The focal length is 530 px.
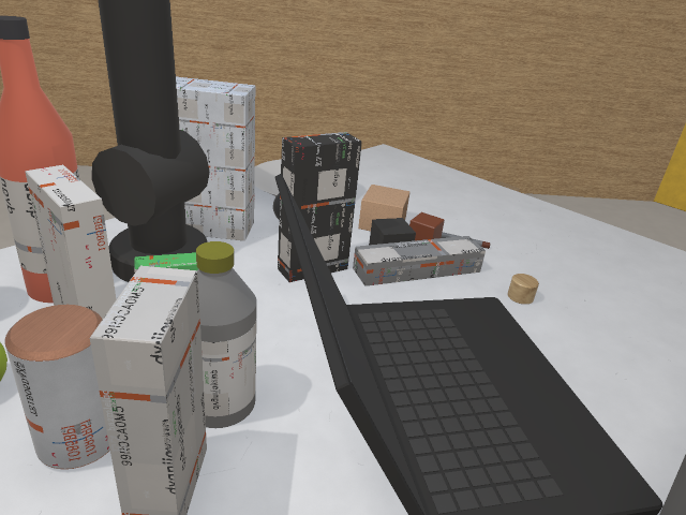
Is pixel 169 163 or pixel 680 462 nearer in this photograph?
pixel 680 462

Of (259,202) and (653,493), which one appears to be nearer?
(653,493)

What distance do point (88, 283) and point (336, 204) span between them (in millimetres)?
304

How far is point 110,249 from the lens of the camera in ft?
2.206

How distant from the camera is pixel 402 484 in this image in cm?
34.7

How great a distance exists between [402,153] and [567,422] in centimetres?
80.4

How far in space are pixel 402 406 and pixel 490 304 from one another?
0.754 feet

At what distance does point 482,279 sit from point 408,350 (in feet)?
0.739

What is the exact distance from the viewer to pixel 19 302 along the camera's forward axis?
61.7 centimetres

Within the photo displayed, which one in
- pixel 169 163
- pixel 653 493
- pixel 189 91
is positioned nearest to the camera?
pixel 653 493

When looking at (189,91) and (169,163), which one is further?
(189,91)

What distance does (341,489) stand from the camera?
440 millimetres

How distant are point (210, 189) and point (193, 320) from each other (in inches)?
16.23

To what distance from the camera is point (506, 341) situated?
2.021 ft

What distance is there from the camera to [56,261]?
53.5 cm

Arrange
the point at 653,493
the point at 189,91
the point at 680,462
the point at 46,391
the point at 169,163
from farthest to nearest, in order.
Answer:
the point at 189,91
the point at 169,163
the point at 680,462
the point at 653,493
the point at 46,391

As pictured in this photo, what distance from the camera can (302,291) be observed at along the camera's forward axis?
2.262 feet

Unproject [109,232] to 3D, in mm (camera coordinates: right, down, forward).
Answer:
(-340, -37, 777)

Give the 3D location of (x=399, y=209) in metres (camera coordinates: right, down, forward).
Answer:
(0.087, -0.074, 0.826)

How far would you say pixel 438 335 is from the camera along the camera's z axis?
613 mm

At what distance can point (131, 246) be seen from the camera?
0.679m

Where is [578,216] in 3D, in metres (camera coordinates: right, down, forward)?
(0.437, -0.077, 0.989)

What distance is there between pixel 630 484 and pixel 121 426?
0.414 metres
